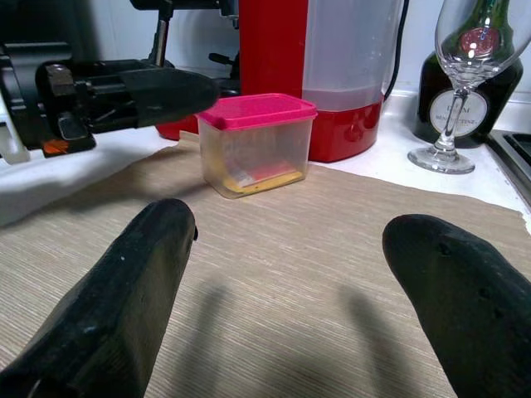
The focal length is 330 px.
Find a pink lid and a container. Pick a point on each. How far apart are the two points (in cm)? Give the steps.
Pink lid: at (262, 109), depth ≈ 26.1 cm
Container: at (253, 136), depth ≈ 24.8 cm
Offset across the image ≈ 2.4 cm
Depth offset = 26.1 - 24.8 = 1.3 cm
Total distance = sqrt(offset across the image^2 + depth offset^2) = sqrt(2.4^2 + 1.3^2) = 2.7 cm
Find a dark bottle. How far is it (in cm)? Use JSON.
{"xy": [487, 99], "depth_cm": 36.7}
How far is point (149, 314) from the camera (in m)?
0.07
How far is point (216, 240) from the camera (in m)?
0.22
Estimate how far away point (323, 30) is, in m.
0.29
